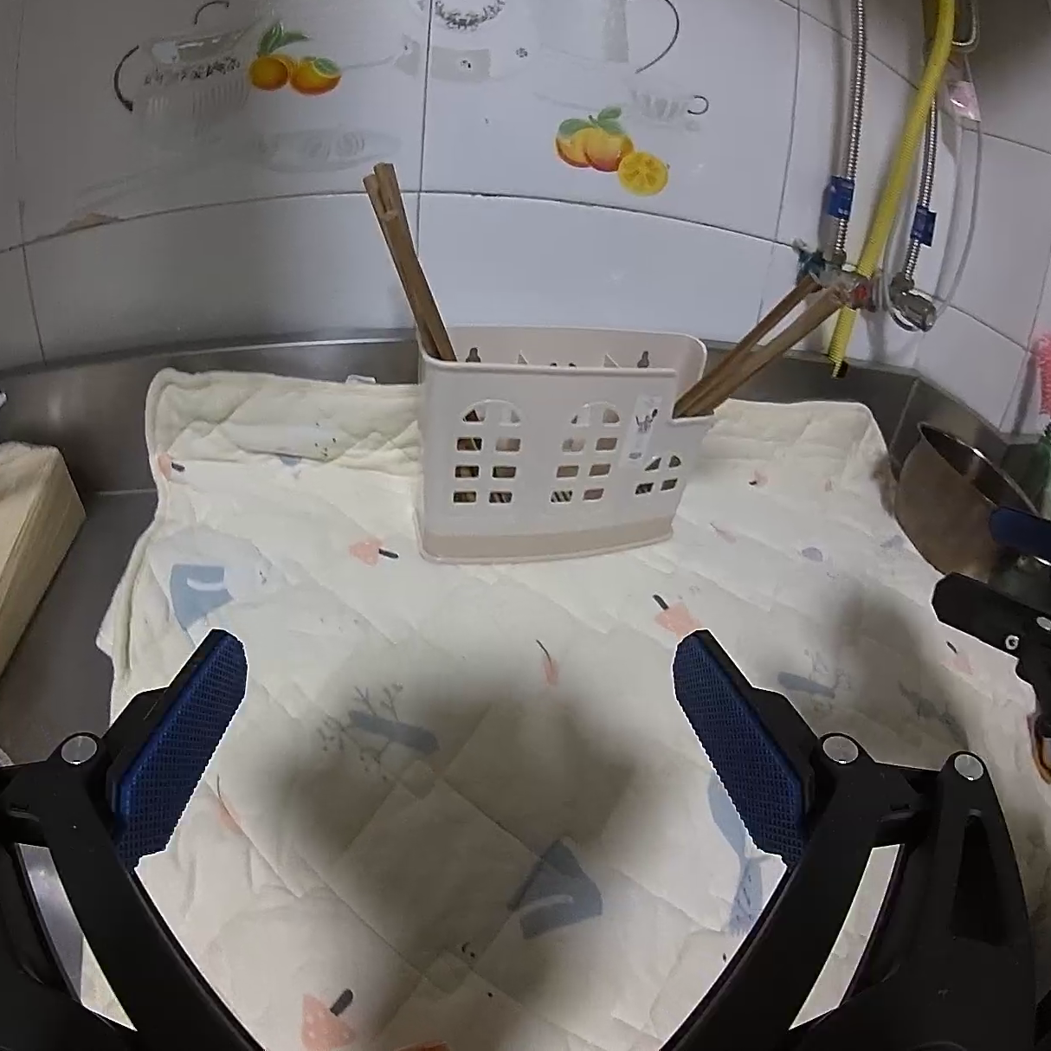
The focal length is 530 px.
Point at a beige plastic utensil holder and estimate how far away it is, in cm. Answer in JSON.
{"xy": [552, 447], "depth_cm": 30.6}
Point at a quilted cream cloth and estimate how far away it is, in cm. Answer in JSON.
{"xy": [461, 822], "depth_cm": 20.7}
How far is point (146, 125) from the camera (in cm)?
26.6
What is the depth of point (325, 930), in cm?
15.6
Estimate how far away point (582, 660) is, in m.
0.290
